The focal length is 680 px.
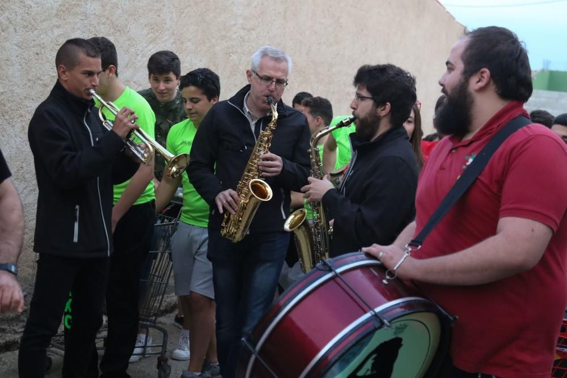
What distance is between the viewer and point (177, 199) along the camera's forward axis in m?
5.26

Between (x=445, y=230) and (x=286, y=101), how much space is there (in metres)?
6.06

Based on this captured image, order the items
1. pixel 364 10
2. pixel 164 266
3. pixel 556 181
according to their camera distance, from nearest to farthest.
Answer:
pixel 556 181
pixel 164 266
pixel 364 10

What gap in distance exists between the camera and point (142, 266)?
466 centimetres

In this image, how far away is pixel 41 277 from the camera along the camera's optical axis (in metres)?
3.64

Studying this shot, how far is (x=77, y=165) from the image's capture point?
3529mm

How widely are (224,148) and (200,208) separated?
705mm

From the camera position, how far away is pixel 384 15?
1097cm

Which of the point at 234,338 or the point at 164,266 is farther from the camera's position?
the point at 164,266

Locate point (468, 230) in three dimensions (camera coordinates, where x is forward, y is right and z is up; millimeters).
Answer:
(2324, 635, -144)

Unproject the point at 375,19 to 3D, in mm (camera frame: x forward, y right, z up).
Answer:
(10609, 1438, 2662)

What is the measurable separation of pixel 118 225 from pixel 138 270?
353mm

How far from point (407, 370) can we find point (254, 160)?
189cm

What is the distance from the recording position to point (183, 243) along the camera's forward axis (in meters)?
4.68

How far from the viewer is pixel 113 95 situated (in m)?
4.44

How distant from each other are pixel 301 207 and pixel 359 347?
10.5 ft

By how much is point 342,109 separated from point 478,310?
788 centimetres

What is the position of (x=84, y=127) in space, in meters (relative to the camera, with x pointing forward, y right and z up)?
(3.80, -1.12, 0.34)

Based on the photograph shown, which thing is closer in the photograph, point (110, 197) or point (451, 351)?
point (451, 351)

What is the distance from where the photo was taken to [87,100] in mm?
3795

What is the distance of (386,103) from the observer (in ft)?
11.3

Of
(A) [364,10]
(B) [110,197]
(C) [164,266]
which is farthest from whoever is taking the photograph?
(A) [364,10]

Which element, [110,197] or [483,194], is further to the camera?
[110,197]
